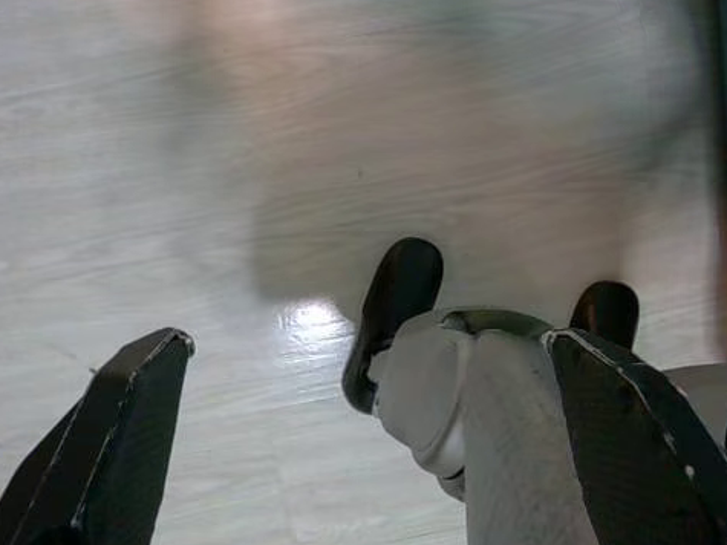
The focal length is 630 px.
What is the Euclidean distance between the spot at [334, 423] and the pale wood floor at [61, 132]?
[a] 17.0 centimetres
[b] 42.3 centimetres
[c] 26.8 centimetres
b
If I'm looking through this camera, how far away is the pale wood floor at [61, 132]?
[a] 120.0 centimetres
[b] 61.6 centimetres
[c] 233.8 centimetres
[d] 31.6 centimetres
b
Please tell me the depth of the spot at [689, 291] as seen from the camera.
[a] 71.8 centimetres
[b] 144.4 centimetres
a
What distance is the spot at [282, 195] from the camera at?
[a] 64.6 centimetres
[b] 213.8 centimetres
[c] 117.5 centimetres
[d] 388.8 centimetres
a
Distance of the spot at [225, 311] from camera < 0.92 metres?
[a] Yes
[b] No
a
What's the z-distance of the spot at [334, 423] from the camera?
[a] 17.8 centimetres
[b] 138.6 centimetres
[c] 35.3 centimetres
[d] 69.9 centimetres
d
